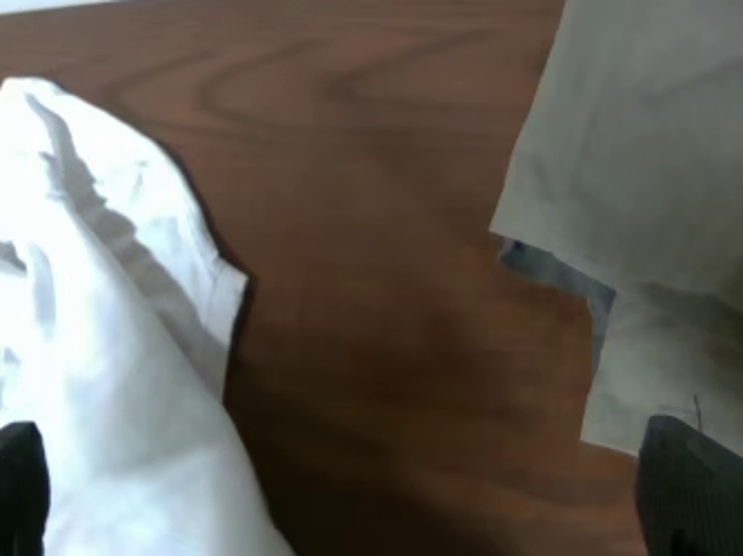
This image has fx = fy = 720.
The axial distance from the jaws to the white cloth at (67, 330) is 0.300m.
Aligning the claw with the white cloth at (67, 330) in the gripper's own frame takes 0.167m to the left and 0.177m down.
